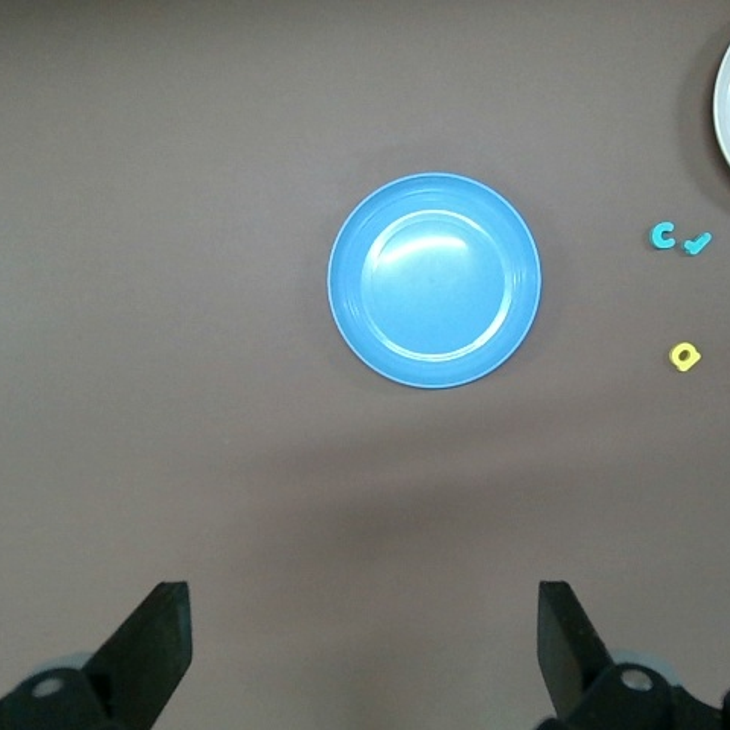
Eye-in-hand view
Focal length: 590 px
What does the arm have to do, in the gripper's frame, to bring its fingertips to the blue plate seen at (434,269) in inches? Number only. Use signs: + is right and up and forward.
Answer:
(+1.5, +4.9, +16.2)
